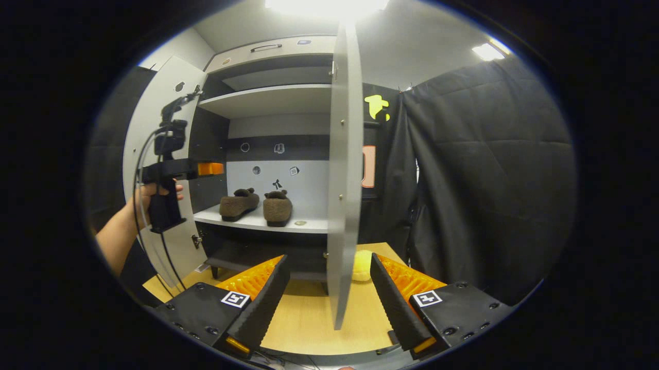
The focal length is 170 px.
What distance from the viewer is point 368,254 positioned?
68.2 cm

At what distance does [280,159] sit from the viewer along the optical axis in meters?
0.746

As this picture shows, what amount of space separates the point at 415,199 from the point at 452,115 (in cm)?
74.6

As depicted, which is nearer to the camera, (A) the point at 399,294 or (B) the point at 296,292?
(A) the point at 399,294

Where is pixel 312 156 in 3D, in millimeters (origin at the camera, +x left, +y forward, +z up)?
(84, 762, 171)

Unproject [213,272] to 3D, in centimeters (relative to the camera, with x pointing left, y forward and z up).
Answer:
(46.9, 45.5, -38.1)

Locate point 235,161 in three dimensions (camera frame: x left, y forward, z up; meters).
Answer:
(0.476, 0.718, 0.155)

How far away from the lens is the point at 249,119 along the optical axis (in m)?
0.691

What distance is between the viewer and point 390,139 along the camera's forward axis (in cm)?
115.1

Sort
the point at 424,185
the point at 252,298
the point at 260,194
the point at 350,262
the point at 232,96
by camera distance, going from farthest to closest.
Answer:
the point at 424,185 → the point at 260,194 → the point at 232,96 → the point at 350,262 → the point at 252,298

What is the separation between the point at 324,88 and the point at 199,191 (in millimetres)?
619

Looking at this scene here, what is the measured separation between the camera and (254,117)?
0.692 metres

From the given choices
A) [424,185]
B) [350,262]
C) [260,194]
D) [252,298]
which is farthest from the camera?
[424,185]

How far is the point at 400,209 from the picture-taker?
115.6cm

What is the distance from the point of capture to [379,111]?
1.130 metres

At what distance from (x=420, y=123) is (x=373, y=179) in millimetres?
619

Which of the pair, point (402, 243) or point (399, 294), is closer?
point (399, 294)

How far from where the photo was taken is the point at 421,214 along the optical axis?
3.442ft

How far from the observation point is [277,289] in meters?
0.102

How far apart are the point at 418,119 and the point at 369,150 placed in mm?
505

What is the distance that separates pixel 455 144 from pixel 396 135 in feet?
1.609

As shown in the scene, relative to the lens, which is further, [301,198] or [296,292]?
[301,198]

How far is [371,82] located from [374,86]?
0.233ft
